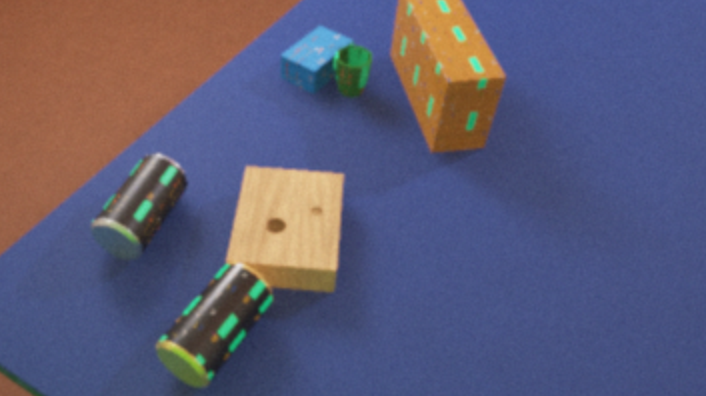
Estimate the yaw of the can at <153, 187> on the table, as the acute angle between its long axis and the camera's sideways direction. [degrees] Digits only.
72
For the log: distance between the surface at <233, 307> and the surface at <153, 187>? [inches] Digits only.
7.7
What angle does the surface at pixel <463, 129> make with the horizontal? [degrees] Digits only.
90
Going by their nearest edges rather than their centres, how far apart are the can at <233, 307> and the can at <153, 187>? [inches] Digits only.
3.9
